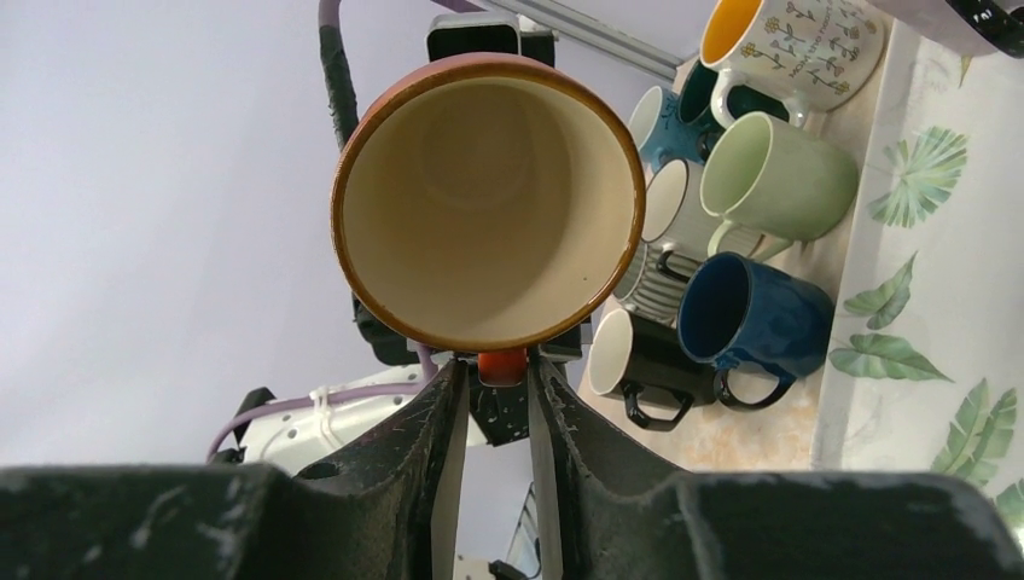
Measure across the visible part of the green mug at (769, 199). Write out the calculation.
Physical size: about 11.3 cm
Edges: (705, 167), (828, 229)
Apparent size = sqrt((828 - 705)^2 + (229 - 167)^2) = 138 px
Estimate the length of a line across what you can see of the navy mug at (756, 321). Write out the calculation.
Physical size: about 10.8 cm
Edges: (723, 404), (777, 270)
Apparent size = sqrt((777 - 723)^2 + (404 - 270)^2) = 144 px
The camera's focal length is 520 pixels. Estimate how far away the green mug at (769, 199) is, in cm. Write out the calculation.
Distance from the camera = focal length * physical size / apparent size = 520 * 11.3 / 138 = 42.6 cm
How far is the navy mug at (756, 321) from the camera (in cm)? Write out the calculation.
Distance from the camera = focal length * physical size / apparent size = 520 * 10.8 / 144 = 39.0 cm
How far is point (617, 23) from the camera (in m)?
0.803
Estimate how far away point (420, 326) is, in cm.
11.9
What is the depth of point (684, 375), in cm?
46.8
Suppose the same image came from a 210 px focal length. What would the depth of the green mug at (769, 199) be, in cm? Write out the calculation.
Distance from the camera = focal length * physical size / apparent size = 210 * 11.3 / 138 = 17.2 cm
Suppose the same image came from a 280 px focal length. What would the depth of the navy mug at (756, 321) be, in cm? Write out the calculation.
Distance from the camera = focal length * physical size / apparent size = 280 * 10.8 / 144 = 21.0 cm
